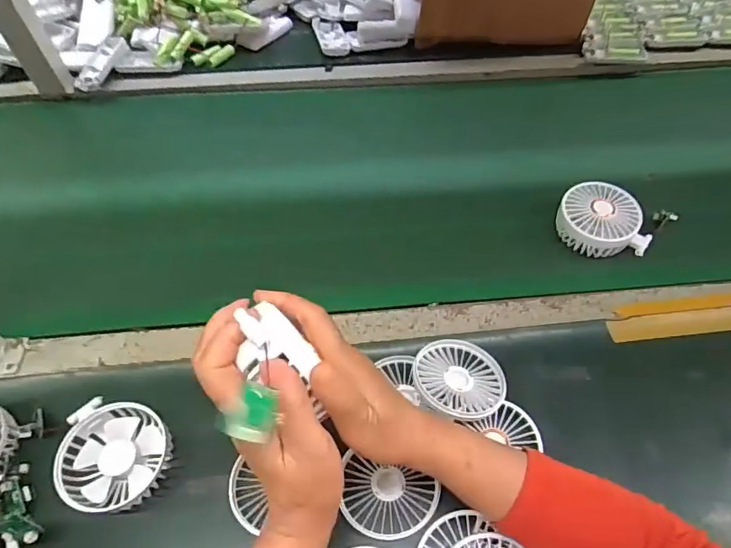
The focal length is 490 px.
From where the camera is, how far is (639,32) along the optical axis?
0.801 metres

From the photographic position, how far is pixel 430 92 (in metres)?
0.739

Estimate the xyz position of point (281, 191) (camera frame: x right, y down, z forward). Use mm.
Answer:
(-127, -126, 770)

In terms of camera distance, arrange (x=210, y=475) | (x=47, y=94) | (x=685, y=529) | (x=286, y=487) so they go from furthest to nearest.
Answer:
(x=47, y=94) > (x=210, y=475) > (x=685, y=529) > (x=286, y=487)

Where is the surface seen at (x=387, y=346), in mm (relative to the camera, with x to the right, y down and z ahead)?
(24, 76, 502)

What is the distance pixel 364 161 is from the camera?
2.440 feet

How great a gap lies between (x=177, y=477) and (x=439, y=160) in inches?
19.74

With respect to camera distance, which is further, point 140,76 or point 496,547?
point 140,76

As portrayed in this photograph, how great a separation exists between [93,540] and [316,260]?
1.501 ft

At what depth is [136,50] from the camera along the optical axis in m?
0.779

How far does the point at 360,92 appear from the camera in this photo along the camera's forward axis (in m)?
0.756

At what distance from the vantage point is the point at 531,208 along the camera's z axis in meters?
0.586

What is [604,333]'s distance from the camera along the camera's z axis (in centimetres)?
48.8

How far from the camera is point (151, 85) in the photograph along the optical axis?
30.47 inches

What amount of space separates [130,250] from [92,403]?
1.057ft

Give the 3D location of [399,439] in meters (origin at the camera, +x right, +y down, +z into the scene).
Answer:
(0.023, 0.110, 0.318)

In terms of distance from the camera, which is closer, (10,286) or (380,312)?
(380,312)

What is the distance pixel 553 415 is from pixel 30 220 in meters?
0.667

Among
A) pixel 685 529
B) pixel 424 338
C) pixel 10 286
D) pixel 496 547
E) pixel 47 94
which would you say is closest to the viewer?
pixel 685 529

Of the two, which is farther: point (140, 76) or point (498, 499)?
point (140, 76)

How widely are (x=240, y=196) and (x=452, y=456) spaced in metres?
0.564

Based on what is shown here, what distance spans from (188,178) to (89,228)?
0.490ft

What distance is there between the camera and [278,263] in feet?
2.549
